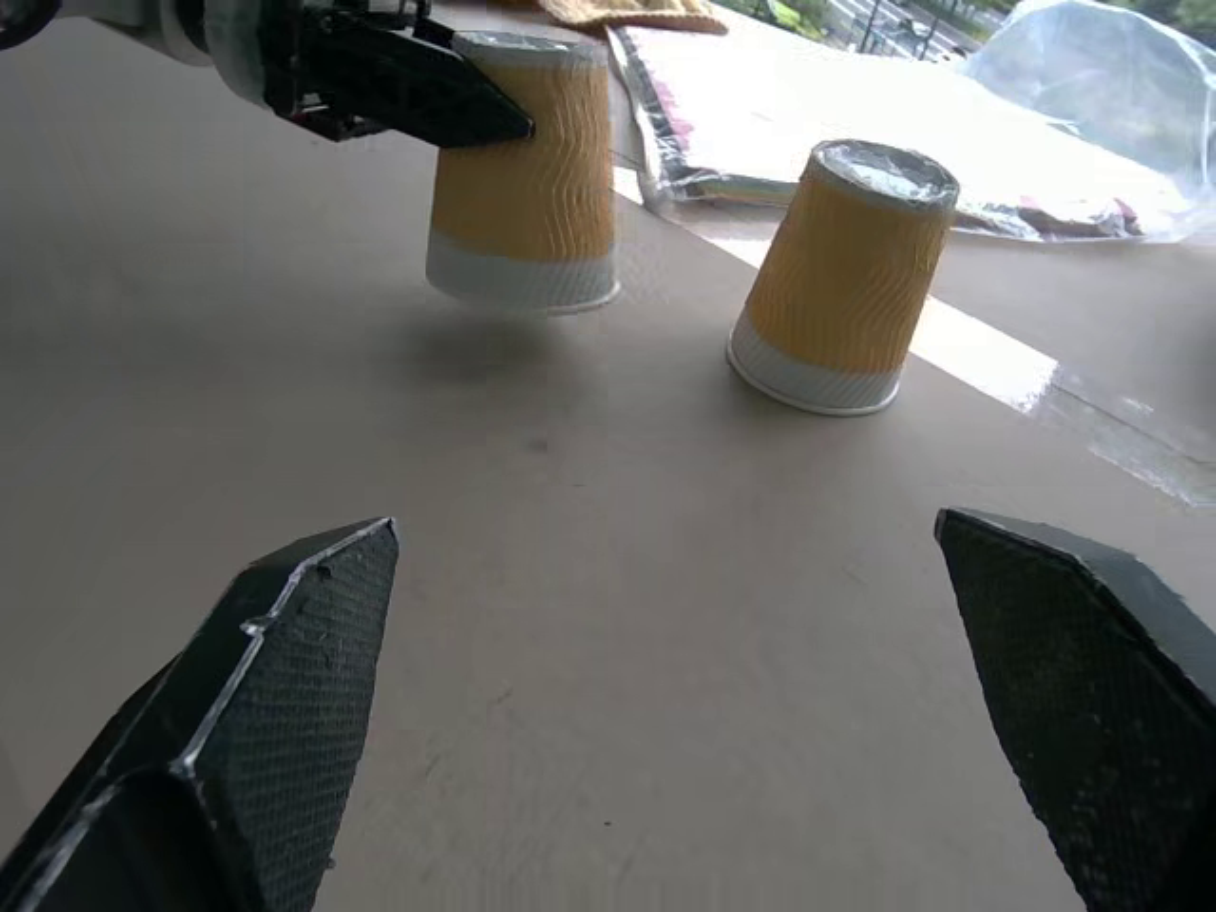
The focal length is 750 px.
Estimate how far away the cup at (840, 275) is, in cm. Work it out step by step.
Physical size: about 9.8 cm
Opposite edges: (799, 408), (882, 145)
Size in pixels = sqrt((882 - 799)^2 + (408 - 145)^2) = 276 px
Distance from the camera = focal length * physical size / size in pixels = 750 * 9.8 / 276 = 26.6 cm
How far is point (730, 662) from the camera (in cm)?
19.1
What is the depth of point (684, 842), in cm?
15.7
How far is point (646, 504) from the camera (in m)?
0.230
